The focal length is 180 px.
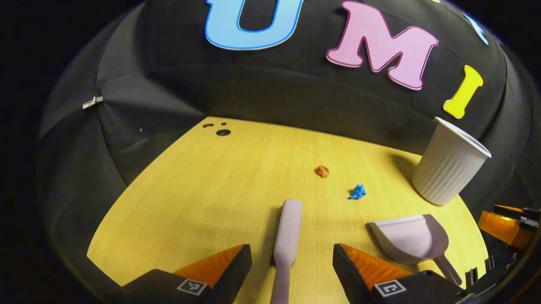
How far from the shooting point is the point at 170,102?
1.987 feet

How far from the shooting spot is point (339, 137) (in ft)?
2.142

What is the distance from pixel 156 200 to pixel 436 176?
2.360ft

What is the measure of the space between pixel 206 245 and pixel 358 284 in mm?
258

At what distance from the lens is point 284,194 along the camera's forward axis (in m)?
0.368

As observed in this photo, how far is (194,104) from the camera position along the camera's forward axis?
2.078 feet

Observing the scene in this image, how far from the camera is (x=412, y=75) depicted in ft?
1.211

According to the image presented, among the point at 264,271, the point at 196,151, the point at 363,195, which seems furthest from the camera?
the point at 196,151

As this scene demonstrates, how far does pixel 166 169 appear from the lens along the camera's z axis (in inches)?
16.14

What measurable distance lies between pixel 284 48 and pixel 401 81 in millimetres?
388

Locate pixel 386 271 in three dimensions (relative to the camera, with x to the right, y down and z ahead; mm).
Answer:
(73, 86, 67)

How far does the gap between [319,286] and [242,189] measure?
0.272 meters

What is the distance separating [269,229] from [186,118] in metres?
0.623

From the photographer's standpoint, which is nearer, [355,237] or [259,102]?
[355,237]

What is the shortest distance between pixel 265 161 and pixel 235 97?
309mm

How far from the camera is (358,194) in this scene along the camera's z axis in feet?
1.152

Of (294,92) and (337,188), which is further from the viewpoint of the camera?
(294,92)

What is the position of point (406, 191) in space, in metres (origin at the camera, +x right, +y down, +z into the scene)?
(0.407, 0.124, 0.394)

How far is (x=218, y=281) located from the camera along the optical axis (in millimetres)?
73

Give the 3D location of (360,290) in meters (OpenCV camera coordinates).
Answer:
(0.050, 0.091, 0.059)

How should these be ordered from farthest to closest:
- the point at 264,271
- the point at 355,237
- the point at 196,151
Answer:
the point at 196,151 → the point at 355,237 → the point at 264,271

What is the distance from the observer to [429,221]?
24.7 cm
